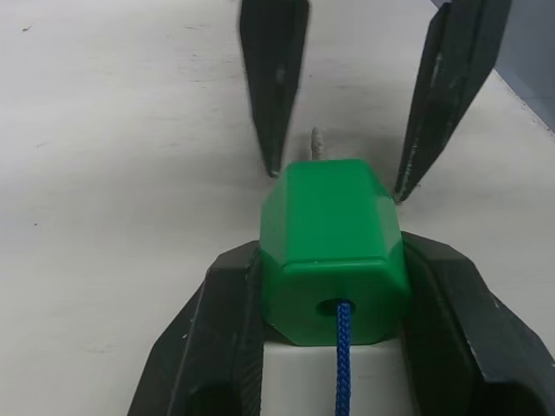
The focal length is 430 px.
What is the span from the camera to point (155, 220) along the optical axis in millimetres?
118

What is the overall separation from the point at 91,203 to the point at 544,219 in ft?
0.42

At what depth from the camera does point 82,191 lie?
12.8 centimetres

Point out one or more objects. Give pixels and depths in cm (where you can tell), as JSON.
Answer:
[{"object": "green block", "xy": [332, 238], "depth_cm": 7.8}, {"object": "dark-blue lace", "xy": [342, 385]}]

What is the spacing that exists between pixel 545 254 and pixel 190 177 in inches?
3.91

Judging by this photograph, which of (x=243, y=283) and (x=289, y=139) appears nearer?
(x=243, y=283)

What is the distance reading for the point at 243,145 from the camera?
13.8 centimetres

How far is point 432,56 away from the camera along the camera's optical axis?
10.1 centimetres

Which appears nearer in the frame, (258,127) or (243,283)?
(243,283)

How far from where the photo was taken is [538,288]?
9.7cm

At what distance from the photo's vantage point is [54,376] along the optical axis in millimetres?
91

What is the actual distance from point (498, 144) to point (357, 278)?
8.7cm

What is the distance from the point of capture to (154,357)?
6.6 centimetres

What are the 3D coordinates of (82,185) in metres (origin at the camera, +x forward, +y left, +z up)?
(0.131, 0.059, 0.007)

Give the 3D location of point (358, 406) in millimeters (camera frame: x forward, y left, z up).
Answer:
(82, -16, -39)

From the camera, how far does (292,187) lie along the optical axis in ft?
0.29

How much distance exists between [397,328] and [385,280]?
0.02 m

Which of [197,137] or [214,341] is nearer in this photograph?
[214,341]
